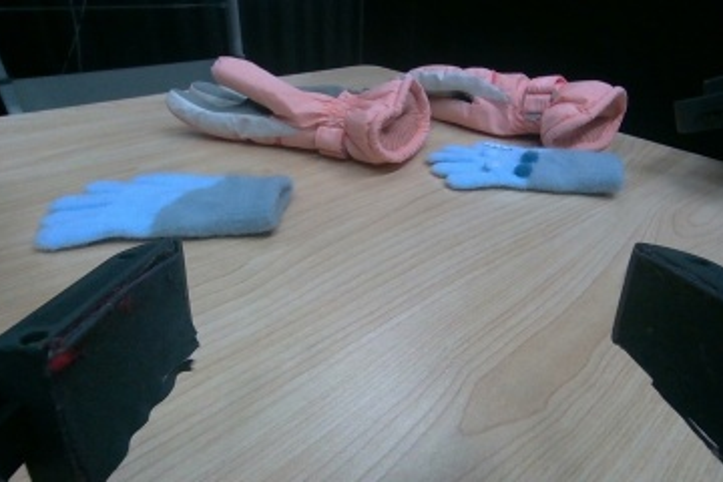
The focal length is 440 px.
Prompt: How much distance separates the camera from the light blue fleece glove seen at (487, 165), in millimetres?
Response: Looks like 313 millimetres.

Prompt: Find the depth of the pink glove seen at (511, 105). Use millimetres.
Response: Somewhere near 373 millimetres.

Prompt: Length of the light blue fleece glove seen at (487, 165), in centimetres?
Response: Around 12.8 centimetres, longest side.

